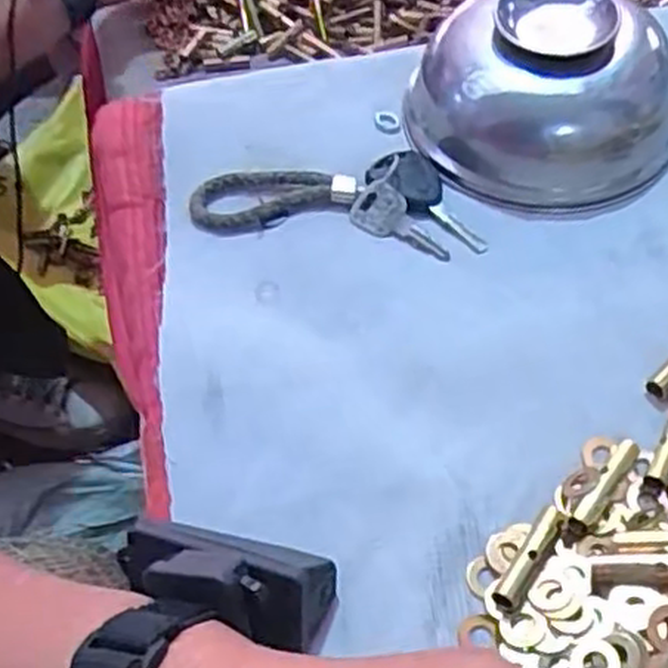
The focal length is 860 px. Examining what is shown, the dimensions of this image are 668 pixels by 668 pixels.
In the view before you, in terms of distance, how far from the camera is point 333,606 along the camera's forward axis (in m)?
0.307

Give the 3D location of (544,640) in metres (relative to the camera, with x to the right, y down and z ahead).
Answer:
(0.073, 0.106, 0.285)

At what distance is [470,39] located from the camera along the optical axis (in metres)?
0.431

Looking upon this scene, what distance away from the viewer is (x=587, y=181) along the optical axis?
41.4 centimetres

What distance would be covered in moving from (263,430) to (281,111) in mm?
191

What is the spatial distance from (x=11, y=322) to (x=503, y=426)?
2.246ft

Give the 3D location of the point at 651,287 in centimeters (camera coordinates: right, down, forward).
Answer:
(14.6, -2.1, 38.3)

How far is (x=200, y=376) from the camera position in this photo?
0.360 metres

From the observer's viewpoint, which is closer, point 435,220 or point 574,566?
point 574,566

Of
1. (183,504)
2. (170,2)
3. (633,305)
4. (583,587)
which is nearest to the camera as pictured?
(583,587)

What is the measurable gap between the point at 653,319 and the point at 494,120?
5.00 inches

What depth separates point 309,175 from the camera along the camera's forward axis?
42.0cm

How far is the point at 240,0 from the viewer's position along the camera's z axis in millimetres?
860

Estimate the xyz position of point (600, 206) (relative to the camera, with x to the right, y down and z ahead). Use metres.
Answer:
(0.130, -0.062, 0.411)

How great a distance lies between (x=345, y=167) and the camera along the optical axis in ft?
1.384

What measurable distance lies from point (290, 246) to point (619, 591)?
8.41 inches

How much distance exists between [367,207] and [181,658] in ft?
0.762

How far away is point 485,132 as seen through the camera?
0.426 meters

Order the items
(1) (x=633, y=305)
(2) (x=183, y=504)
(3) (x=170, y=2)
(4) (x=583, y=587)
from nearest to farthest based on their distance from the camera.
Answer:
(4) (x=583, y=587), (2) (x=183, y=504), (1) (x=633, y=305), (3) (x=170, y=2)

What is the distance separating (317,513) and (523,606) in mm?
85

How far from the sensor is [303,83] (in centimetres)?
47.7

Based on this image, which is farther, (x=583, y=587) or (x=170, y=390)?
(x=170, y=390)

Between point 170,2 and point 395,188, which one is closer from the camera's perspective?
point 395,188
